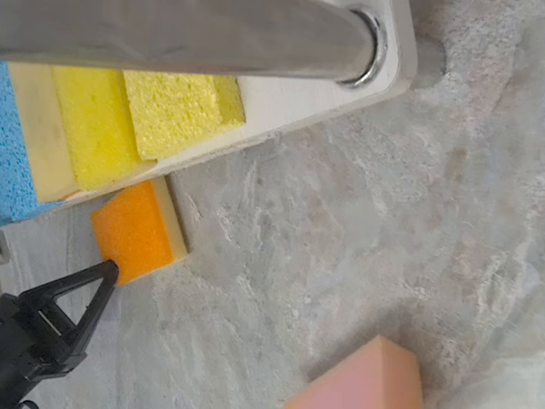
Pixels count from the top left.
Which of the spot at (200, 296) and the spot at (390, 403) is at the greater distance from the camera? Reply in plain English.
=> The farther one is the spot at (200, 296).
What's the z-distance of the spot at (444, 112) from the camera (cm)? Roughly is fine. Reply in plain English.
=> 24 cm, roughly.
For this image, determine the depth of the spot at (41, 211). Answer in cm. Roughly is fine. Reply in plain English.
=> 43 cm, roughly.
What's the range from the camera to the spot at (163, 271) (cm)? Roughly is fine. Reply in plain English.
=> I'd say 45 cm.
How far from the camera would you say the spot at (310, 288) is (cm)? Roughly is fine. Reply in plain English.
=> Estimated at 33 cm.
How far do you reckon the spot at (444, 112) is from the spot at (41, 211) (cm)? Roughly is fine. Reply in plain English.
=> About 34 cm.
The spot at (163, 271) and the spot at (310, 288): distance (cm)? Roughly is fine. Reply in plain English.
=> ~17 cm
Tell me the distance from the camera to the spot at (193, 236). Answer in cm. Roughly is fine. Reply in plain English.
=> Close to 41 cm.
